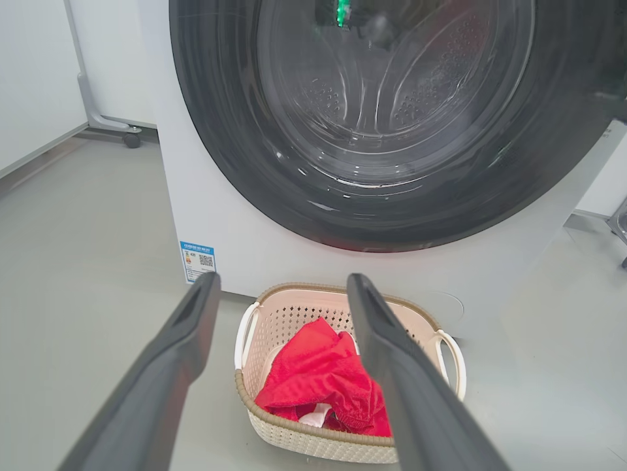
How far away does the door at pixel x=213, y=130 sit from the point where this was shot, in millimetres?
397
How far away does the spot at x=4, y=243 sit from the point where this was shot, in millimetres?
642
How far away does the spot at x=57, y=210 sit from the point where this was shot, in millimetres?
750
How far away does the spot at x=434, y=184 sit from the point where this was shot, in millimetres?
413
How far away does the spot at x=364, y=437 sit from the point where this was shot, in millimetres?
323
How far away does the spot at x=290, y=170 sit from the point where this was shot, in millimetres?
439
